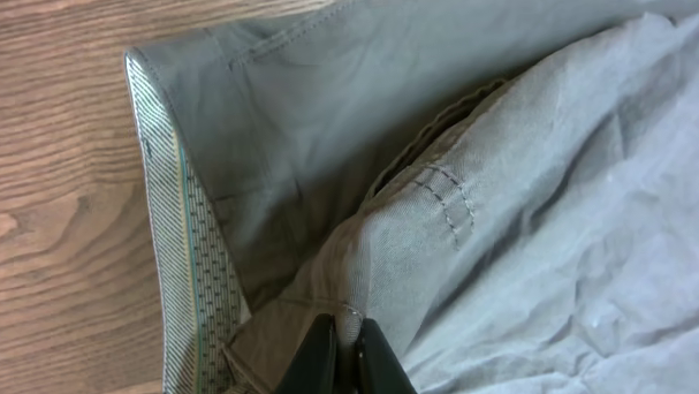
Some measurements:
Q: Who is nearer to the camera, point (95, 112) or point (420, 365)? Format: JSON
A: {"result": "point (95, 112)"}
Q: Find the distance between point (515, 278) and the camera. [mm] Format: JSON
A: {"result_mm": 220}
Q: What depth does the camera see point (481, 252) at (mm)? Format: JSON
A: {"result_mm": 214}
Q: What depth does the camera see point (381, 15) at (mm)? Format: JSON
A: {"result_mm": 196}
